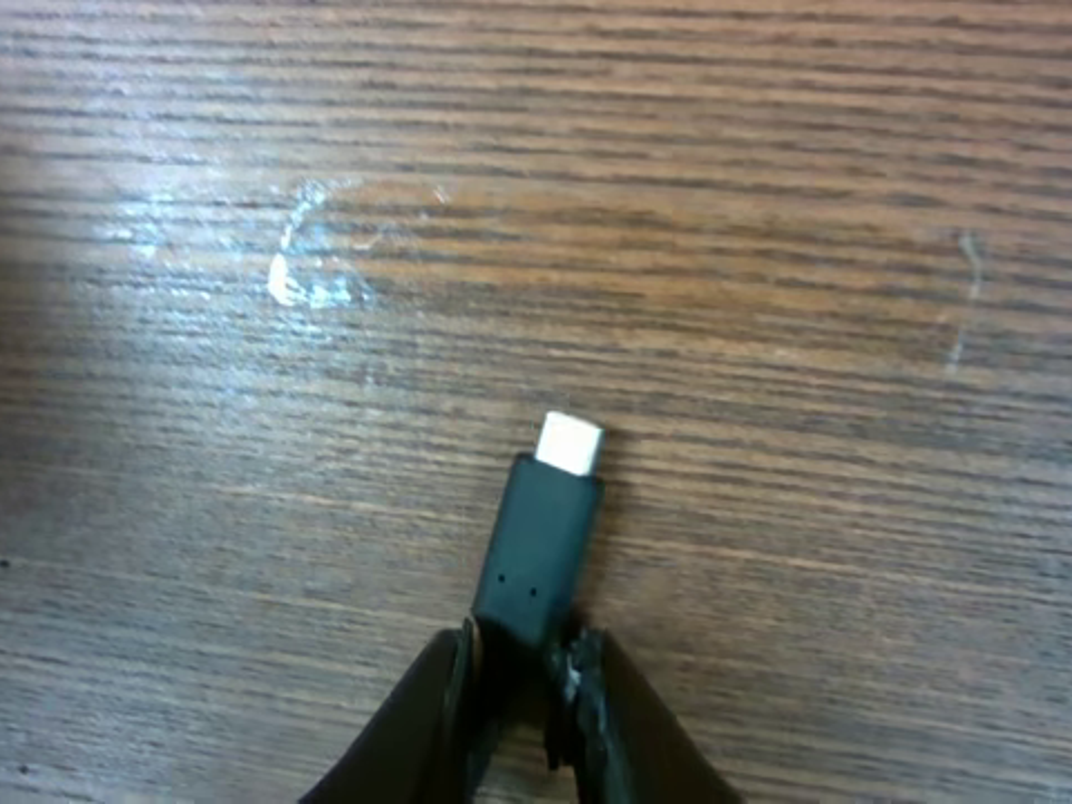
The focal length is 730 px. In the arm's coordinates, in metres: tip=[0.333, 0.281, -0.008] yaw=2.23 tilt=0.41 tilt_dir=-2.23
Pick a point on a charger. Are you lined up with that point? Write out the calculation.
Charger: at (543, 532)
Where the gripper would land: (525, 665)
Gap right in the picture ≈ 0.003 m
Gap up in the picture ≈ 0.018 m
Picture right, in the arm's axes = (cos(yaw), sin(yaw)) = (cos(2.23), sin(2.23)) = (-0.612, 0.790)
Picture up, in the arm's axes = (-sin(yaw), cos(yaw)) = (-0.790, -0.612)
Move = gap right × picture right + gap up × picture up = 0.003 × (-0.612, 0.790) + 0.018 × (-0.790, -0.612) = (-0.016, -0.009) m
New position = tip + move = (0.333, 0.281) + (-0.016, -0.009) = (0.317, 0.272) m
Length of the move = √((-0.016)² + (-0.009)²) = 0.018 m
Lined up (within 0.02 m)? 0.018 < 0.02, so yes
